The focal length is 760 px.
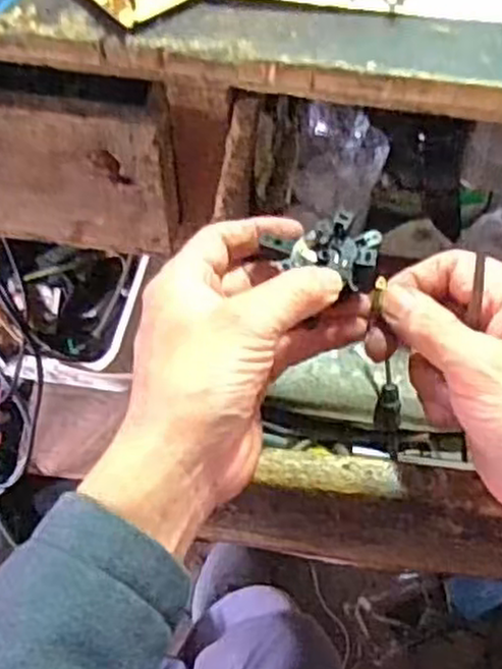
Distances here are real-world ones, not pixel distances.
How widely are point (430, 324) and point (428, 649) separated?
79.5 cm

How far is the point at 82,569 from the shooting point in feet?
0.93

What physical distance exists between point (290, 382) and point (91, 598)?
0.20 m

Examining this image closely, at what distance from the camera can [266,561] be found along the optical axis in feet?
3.38

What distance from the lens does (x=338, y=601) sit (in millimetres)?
1026

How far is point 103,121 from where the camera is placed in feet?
1.51

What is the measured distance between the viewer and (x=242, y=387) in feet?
1.02

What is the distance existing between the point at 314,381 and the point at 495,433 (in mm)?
153

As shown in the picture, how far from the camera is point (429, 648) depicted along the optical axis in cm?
99.7

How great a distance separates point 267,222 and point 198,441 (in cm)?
13.0

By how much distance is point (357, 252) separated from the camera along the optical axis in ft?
1.20

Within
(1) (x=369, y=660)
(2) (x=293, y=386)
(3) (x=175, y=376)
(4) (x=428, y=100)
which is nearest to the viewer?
(3) (x=175, y=376)

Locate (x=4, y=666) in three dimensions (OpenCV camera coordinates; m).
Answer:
(-0.087, 0.117, 0.270)

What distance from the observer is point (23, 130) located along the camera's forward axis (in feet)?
1.55

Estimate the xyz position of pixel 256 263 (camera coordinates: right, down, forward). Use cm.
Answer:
(0.3, -3.7, 39.0)

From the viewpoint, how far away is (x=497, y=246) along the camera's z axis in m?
0.51

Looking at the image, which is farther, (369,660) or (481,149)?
(369,660)

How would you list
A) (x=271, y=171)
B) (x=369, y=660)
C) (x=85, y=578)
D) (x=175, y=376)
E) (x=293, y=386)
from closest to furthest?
(x=85, y=578), (x=175, y=376), (x=293, y=386), (x=271, y=171), (x=369, y=660)

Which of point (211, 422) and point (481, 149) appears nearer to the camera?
point (211, 422)

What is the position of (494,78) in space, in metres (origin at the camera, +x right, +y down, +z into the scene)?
(0.122, -0.128, 0.375)

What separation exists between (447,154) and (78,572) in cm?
38.9

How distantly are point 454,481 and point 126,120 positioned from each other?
28.4 cm

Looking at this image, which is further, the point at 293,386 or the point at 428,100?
the point at 293,386
